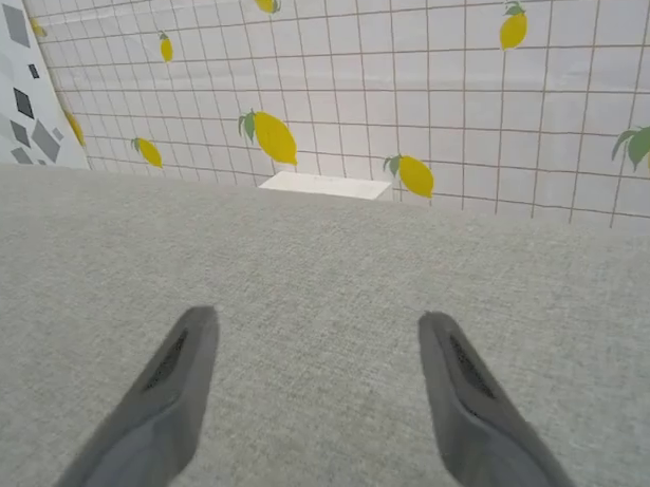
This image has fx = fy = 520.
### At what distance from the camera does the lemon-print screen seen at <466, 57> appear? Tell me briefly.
The lemon-print screen seen at <466, 57> is at a depth of 69.5 cm.

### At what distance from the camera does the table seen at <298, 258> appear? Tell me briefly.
The table seen at <298, 258> is at a depth of 23.3 cm.

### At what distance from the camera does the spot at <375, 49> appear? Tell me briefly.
The spot at <375, 49> is at a depth of 74.9 cm.

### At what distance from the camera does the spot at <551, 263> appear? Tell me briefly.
The spot at <551, 263> is at a depth of 21.0 cm.

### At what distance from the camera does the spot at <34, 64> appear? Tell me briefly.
The spot at <34, 64> is at a depth of 113.7 cm.

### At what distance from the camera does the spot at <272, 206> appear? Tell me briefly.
The spot at <272, 206> is at a depth of 29.2 cm.

